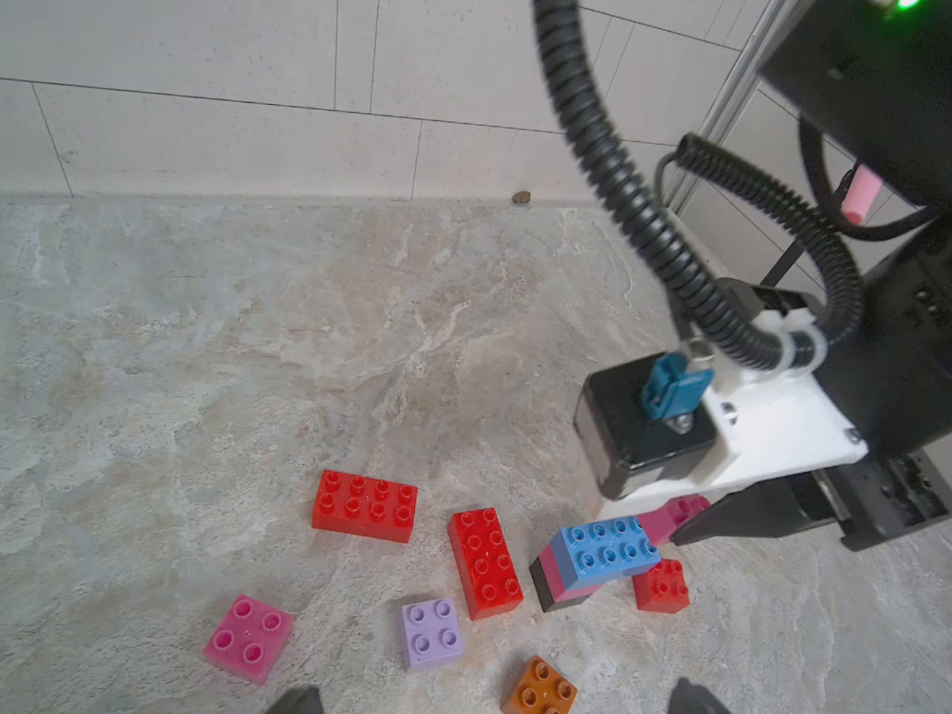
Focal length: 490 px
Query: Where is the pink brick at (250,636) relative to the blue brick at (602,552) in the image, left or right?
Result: left
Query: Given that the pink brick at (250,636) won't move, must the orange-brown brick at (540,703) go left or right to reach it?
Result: left
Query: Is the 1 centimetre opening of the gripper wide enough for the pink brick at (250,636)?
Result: no
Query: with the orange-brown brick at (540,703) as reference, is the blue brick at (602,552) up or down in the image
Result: up
